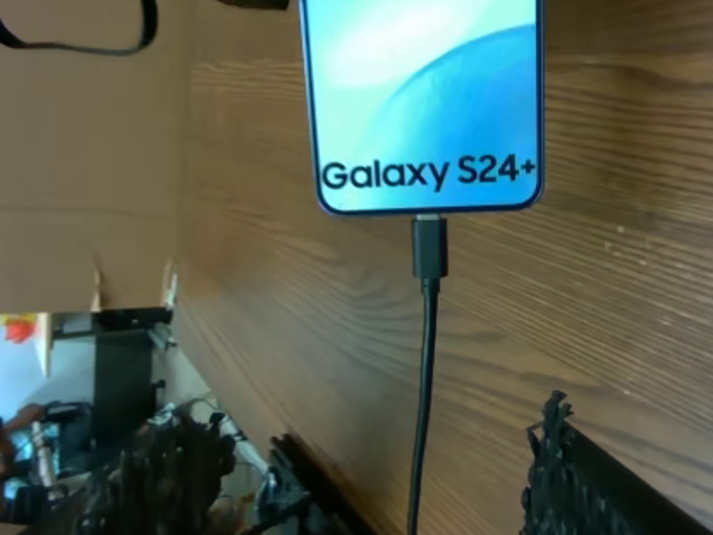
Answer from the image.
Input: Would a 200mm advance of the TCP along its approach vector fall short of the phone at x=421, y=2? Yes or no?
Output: no
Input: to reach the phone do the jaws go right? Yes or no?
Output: yes
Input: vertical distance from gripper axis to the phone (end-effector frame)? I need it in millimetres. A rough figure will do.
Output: 67mm up
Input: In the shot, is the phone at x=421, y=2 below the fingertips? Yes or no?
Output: no
